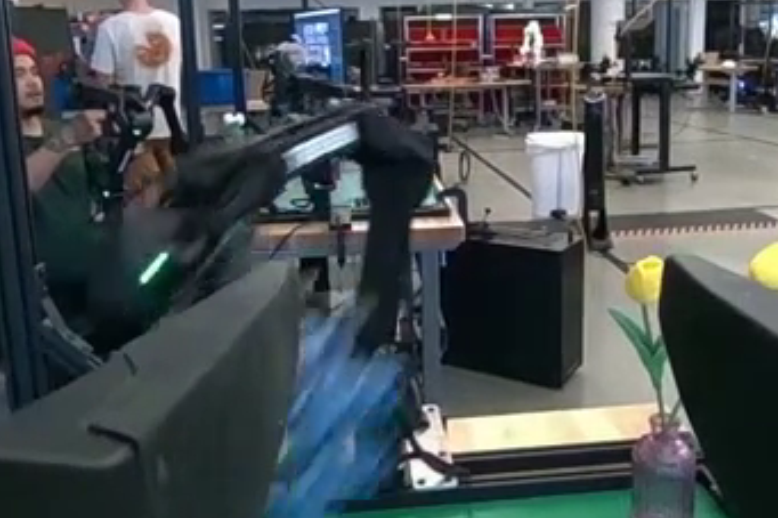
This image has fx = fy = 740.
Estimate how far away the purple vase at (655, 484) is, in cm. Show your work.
True size ≈ 5.9 cm
Edges: (633, 484), (695, 486)
Size in pixels = sqrt((695 - 633)^2 + (486 - 484)^2) = 62 px
Depth = focal length * true size / size in pixels = 740 * 5.9 / 62 = 70.4 cm
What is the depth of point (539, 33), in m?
5.251
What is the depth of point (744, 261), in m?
3.938
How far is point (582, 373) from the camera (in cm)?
298.2
